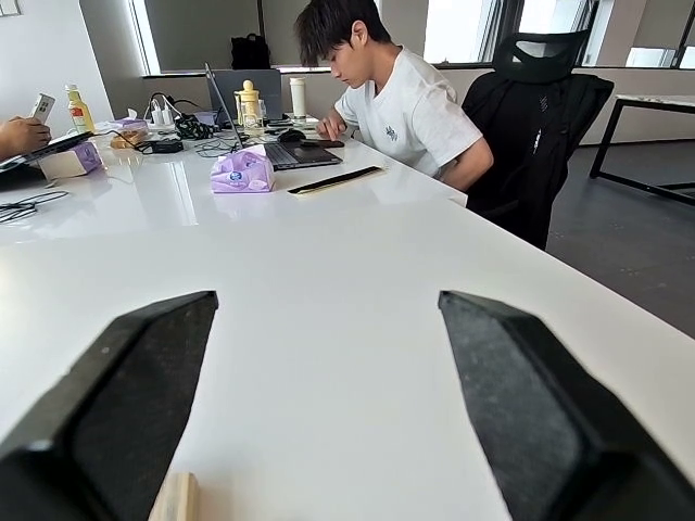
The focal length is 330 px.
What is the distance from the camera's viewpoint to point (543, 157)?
0.964 m

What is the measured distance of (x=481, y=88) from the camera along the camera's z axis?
3.867ft

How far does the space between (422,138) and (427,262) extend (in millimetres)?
606

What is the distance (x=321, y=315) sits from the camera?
0.309m

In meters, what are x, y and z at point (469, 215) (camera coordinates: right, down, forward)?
(0.196, -0.098, 0.503)

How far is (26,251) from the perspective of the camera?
446mm

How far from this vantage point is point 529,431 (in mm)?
60

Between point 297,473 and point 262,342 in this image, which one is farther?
point 262,342

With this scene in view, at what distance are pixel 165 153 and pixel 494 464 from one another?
1103mm

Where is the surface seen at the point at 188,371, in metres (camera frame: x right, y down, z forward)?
(-0.039, 0.024, 0.085)

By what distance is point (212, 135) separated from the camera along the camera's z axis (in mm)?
1161

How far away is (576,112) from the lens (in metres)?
0.937

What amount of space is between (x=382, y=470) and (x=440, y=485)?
0.104 ft

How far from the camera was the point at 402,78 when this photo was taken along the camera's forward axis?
85.8 cm

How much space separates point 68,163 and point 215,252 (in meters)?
0.604

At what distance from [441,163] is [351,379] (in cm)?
77.4

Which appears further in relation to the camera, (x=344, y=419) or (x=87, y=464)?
(x=344, y=419)

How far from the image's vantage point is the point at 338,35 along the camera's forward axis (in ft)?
2.660

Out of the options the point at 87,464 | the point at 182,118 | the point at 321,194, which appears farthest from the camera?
the point at 182,118

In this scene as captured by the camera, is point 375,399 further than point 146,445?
Yes

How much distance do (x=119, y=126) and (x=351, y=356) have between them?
4.497 feet

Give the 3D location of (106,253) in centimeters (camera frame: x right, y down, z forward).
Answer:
(-30.8, -3.5, 43.5)

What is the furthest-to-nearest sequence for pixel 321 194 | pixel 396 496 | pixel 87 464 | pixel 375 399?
pixel 321 194 → pixel 375 399 → pixel 396 496 → pixel 87 464
